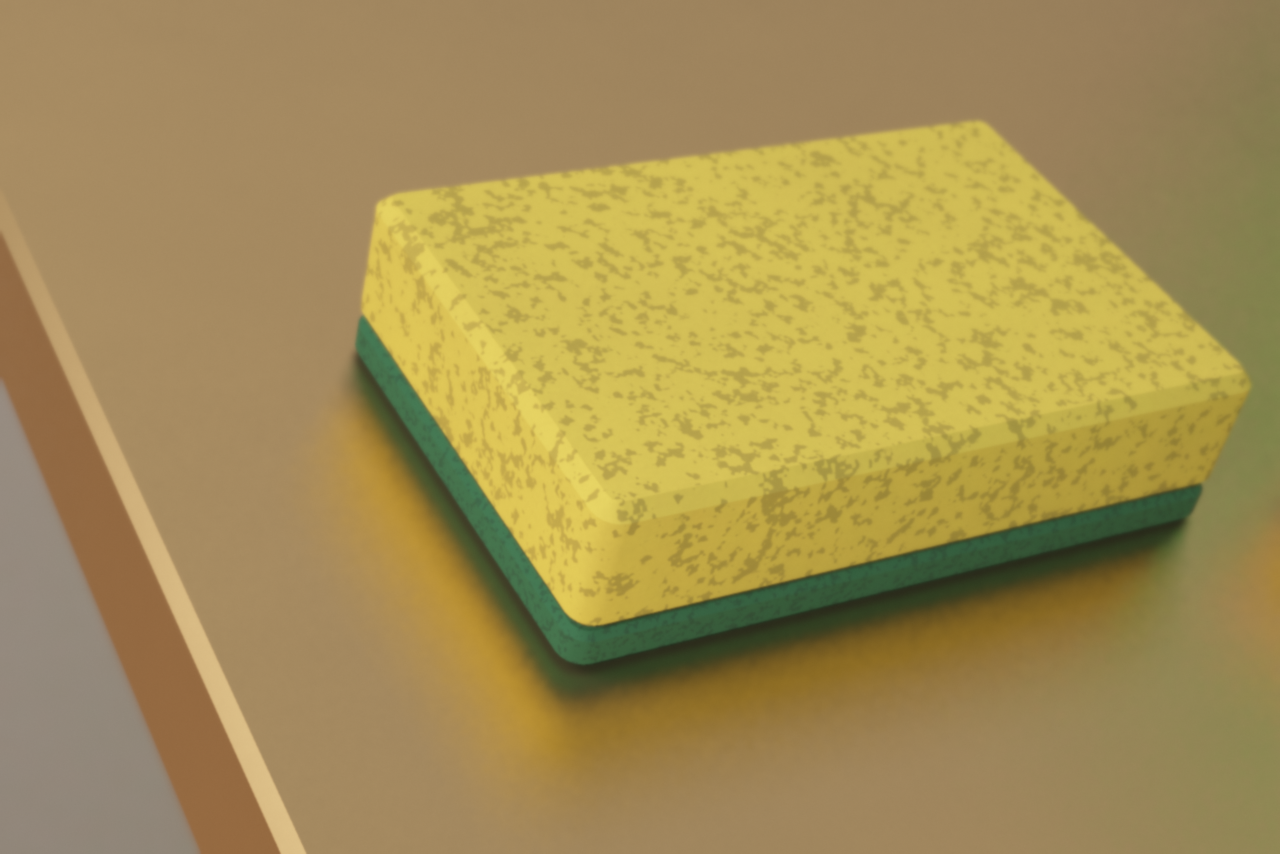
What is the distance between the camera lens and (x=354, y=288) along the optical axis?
35.0 centimetres

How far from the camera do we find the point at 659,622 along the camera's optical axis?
298mm

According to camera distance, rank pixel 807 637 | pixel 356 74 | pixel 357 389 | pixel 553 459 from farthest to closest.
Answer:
pixel 356 74, pixel 357 389, pixel 807 637, pixel 553 459

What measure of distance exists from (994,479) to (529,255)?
0.232 feet

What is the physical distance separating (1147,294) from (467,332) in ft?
0.347

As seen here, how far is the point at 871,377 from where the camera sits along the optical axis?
31.1cm

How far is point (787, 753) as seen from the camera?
0.292 m

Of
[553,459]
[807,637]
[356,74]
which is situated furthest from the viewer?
[356,74]

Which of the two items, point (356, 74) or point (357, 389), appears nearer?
point (357, 389)

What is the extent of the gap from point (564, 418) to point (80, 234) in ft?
0.318

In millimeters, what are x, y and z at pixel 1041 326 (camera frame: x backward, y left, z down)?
(-330, -57, -14)

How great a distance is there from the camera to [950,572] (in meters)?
0.323

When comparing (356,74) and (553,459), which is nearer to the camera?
(553,459)

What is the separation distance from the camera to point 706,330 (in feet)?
1.024

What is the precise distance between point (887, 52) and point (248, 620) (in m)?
0.206

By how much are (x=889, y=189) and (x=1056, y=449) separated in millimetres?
56

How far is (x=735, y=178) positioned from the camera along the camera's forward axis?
34.4cm

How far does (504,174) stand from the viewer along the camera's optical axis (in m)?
0.383

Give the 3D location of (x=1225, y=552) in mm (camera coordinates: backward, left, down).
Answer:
(-343, -87, 19)

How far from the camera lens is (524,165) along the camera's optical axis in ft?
1.267

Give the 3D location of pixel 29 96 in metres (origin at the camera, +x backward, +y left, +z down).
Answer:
(-0.372, 0.099, -0.053)

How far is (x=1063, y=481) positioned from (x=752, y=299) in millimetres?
51
